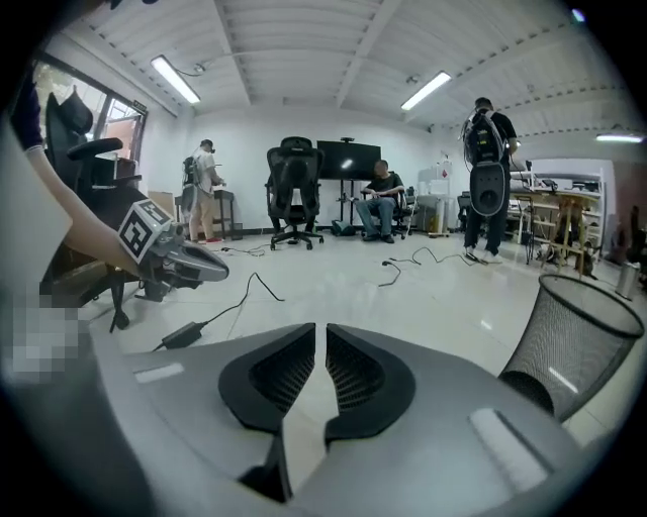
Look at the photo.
1. What's the distance to the point at (378,144) from the camera position, in meters? Format: JSON
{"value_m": 2.78}
2. The point at (294,300) is it farther from camera than the point at (340,242)? Format: JSON
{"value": false}
3. Range to the point at (340,237), in meters? Format: JSON
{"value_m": 2.32}
4. Camera distance of the point at (224,211), in meters? Format: JSON
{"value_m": 2.44}
5. For this image, determine the depth of the point at (243,145). Give it in meters. Format: JSON
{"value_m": 2.41}
6. Does the gap between the lens and the point at (254,235) exceed 2 m? Format: JSON
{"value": true}
7. What is the distance between the point at (254,235) and the point at (340,237), measured point to point, in meters? Format: JSON
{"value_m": 1.66}
8. So how far is the point at (243,145) from the point at (294,300), in meters? Format: JSON
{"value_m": 3.24}
